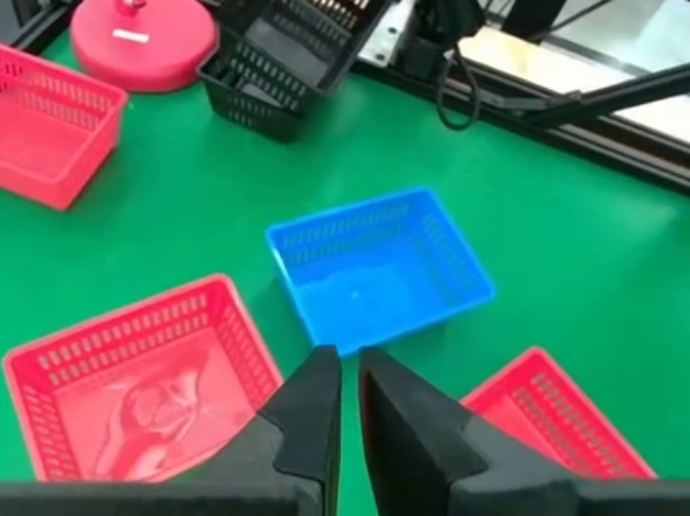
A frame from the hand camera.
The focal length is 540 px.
Query: Looking down the gripper's axis, how far ahead of the tips is the blue basket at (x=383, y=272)? (Unit: inches) Digits only.
Result: 13.5
Query: Could you tell me how far to the left or right the blue basket is from the fingers? (Unit: inches) Digits only. Positive means right.
Result: 2.4
